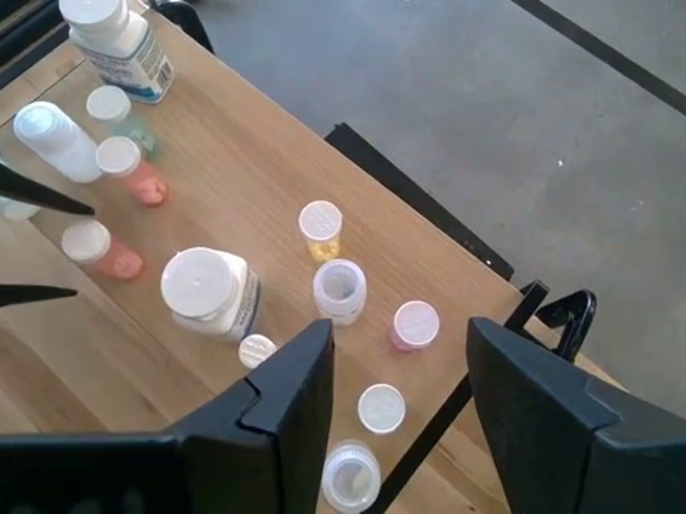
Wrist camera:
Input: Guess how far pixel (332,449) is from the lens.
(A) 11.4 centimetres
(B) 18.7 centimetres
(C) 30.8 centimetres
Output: (C)
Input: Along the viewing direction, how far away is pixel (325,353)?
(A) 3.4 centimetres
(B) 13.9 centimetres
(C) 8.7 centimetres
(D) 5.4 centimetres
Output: (C)
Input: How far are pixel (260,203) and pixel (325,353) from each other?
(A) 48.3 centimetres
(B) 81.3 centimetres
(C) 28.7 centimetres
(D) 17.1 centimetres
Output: (C)
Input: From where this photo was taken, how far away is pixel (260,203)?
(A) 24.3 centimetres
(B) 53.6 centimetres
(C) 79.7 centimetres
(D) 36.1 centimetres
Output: (D)
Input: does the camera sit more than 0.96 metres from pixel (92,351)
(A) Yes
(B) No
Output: (B)
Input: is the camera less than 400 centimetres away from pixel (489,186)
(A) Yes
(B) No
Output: (A)
